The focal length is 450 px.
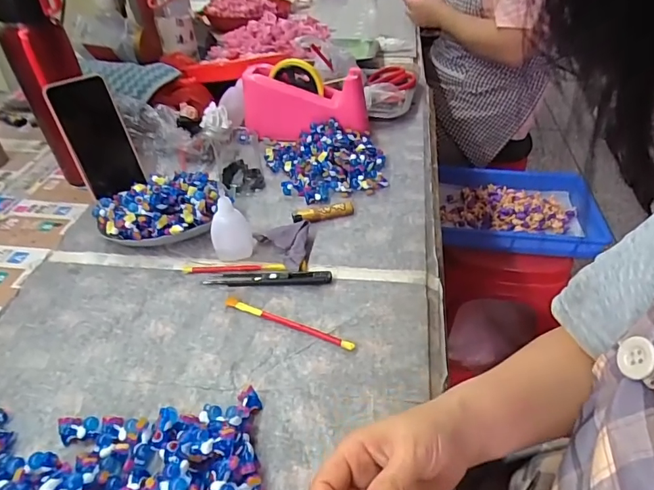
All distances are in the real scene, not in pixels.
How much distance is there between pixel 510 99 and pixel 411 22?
0.326m

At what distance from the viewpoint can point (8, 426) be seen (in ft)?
1.285

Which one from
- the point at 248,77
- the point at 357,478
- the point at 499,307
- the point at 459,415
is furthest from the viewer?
the point at 499,307

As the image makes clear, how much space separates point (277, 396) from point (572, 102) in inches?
99.16

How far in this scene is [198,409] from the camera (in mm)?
393

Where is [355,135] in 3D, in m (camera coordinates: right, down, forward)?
(0.045, -0.170, 0.705)

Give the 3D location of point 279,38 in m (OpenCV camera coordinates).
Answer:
(-0.101, -0.433, 0.949)

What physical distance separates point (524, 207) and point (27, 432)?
3.228 feet

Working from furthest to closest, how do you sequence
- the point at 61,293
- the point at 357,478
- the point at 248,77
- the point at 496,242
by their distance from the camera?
the point at 496,242 > the point at 248,77 > the point at 61,293 > the point at 357,478

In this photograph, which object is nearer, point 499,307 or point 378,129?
point 378,129

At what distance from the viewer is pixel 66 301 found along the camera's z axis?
1.638ft

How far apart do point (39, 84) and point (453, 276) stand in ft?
2.605

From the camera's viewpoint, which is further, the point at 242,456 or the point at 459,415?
the point at 242,456

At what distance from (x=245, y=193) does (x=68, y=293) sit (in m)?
0.255

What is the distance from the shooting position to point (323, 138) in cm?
67.2

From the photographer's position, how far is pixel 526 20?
94.5 cm

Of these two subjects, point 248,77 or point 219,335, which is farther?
point 248,77

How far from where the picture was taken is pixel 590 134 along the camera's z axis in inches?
95.29

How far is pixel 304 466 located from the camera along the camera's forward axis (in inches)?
13.96

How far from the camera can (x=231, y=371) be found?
0.424 metres

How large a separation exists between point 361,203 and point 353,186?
0.034 metres

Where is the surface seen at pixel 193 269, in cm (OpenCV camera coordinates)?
(-15.5, 2.9, 52.5)

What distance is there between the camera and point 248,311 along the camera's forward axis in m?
0.477
